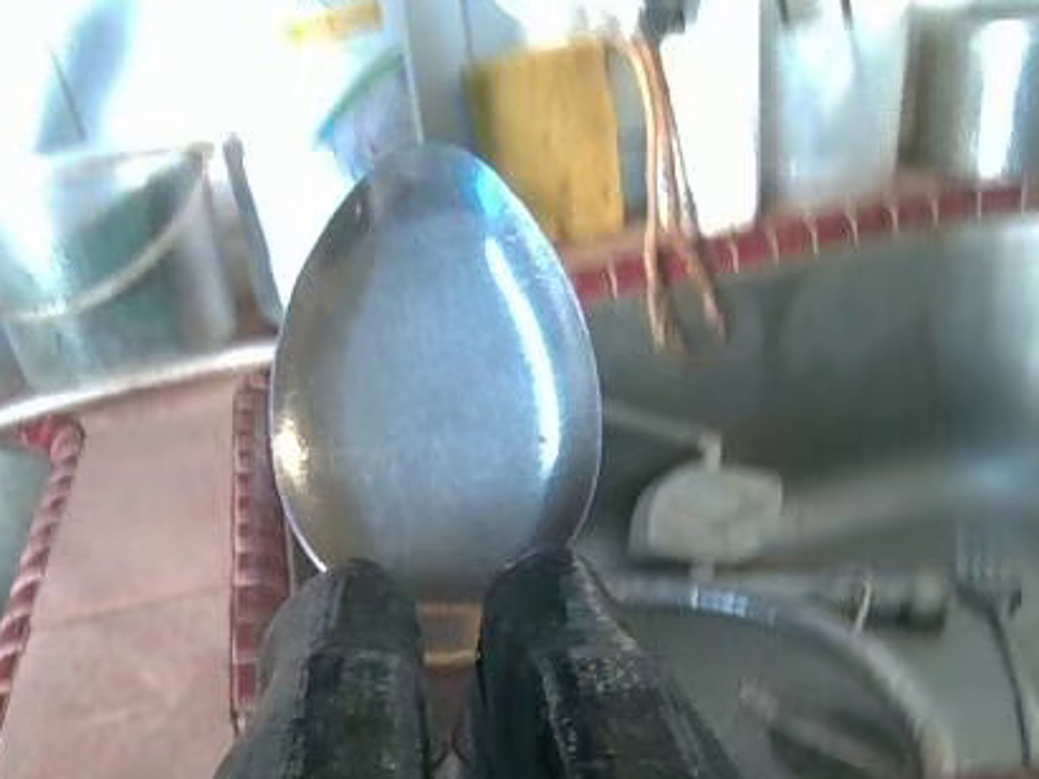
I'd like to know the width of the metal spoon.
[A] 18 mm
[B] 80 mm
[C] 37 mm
C
